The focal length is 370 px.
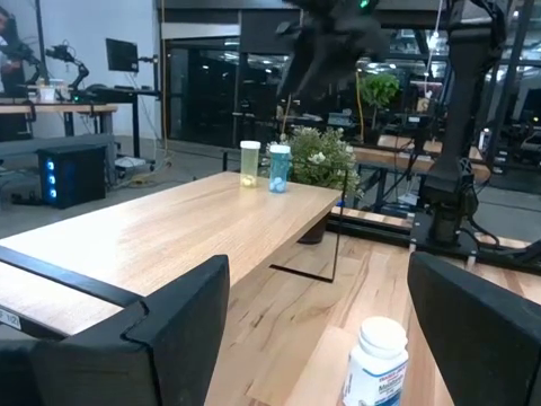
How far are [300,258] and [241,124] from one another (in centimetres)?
378.0

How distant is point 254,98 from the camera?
13.843 ft

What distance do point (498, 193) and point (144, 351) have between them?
5357mm

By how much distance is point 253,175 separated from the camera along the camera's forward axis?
516 millimetres

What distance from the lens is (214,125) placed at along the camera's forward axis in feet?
14.95

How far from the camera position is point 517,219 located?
3.49 m

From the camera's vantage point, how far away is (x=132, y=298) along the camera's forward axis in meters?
0.17

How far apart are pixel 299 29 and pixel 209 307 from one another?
0.44 meters

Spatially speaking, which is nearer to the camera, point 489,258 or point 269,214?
point 269,214

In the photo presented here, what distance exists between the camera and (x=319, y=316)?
18.88 inches

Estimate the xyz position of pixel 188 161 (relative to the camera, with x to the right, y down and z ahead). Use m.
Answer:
(-0.945, -0.478, 4.296)

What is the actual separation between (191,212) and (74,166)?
2.93 meters

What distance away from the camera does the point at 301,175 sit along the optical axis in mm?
631

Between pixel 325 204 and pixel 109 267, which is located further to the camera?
pixel 325 204

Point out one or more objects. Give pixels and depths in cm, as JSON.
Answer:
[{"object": "shelf", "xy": [170, 230], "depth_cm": 34.3}, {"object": "white bottle", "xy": [379, 361], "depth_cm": 30.7}]

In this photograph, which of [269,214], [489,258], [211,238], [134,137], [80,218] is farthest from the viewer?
[134,137]

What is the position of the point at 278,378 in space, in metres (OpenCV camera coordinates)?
(0.009, 0.180, 0.371)

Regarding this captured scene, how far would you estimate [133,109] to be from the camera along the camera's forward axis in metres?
3.79
